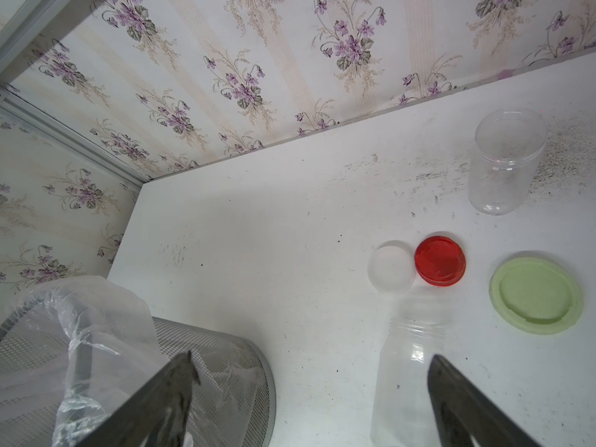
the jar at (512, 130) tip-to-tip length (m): 0.125
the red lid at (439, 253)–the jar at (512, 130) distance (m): 0.156
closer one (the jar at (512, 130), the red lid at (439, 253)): jar
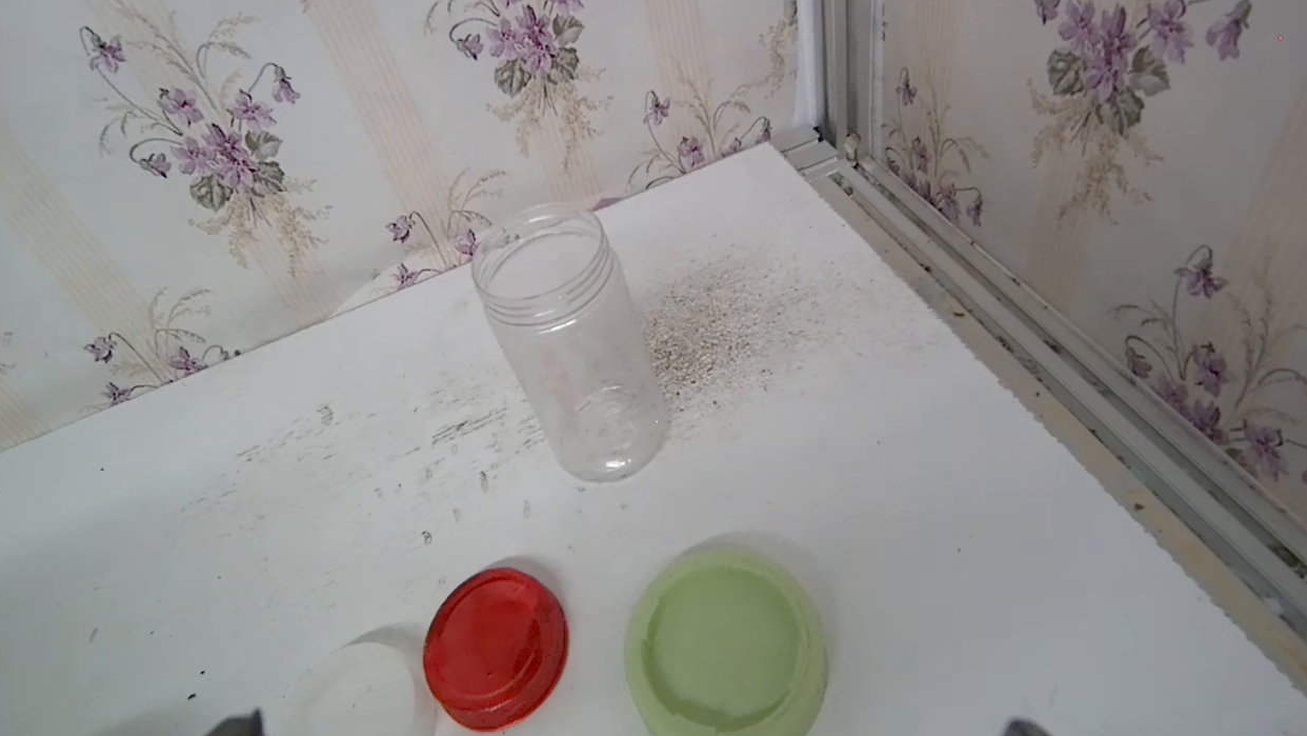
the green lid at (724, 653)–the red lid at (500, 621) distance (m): 0.099
